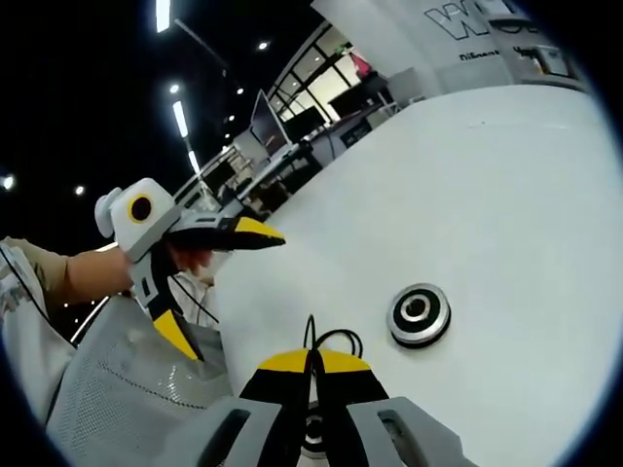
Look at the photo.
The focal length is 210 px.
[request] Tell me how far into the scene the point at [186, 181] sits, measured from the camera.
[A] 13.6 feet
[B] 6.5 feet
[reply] [A]
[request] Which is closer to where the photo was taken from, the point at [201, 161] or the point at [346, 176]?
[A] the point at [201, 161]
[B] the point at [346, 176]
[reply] [B]
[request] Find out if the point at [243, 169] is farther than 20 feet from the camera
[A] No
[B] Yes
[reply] [A]
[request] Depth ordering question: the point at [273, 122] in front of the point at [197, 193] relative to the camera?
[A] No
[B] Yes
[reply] [B]
